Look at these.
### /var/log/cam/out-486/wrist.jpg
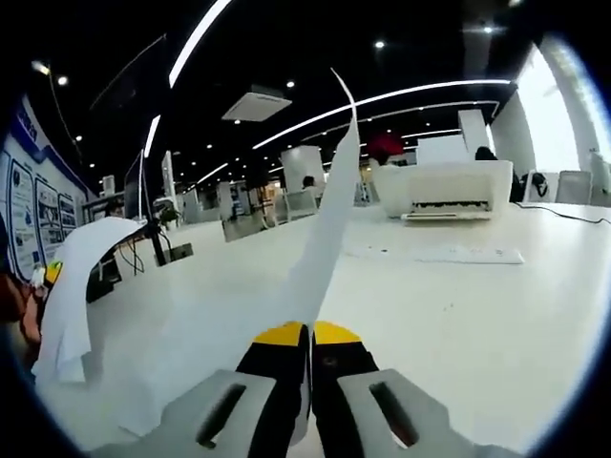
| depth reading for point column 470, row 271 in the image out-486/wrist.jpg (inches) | 7.2 |
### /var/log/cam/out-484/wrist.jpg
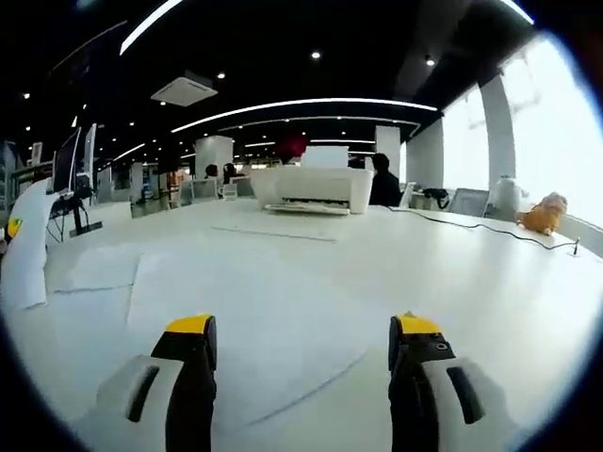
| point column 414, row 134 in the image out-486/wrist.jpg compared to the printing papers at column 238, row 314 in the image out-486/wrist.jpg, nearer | printing papers at column 238, row 314 in the image out-486/wrist.jpg |
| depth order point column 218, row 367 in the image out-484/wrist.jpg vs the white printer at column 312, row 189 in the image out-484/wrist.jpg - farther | white printer at column 312, row 189 in the image out-484/wrist.jpg |
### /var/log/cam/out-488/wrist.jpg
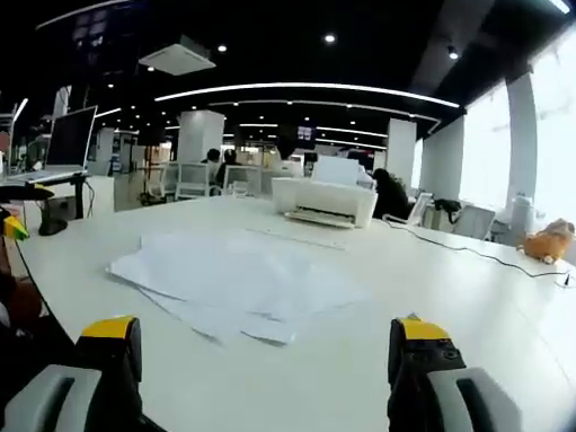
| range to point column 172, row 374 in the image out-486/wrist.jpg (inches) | 4.1 |
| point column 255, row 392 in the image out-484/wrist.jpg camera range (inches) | 3.1 |
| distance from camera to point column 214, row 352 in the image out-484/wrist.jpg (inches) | 3.1 |
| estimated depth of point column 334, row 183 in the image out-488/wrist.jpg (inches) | 44.0 |
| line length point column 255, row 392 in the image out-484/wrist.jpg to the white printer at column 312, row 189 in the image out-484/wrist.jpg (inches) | 24.9 |
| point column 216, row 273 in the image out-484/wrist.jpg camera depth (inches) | 8.6 |
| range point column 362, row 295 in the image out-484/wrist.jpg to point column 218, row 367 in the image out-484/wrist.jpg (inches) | 5.7 |
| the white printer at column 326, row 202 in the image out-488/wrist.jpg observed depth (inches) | 36.8 |
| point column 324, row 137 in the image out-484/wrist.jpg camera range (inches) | 213.2 |
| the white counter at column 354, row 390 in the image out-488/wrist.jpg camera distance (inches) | 7.1 |
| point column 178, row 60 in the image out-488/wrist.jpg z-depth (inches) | 102.9 |
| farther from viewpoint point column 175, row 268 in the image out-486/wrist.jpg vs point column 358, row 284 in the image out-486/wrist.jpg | point column 175, row 268 in the image out-486/wrist.jpg |
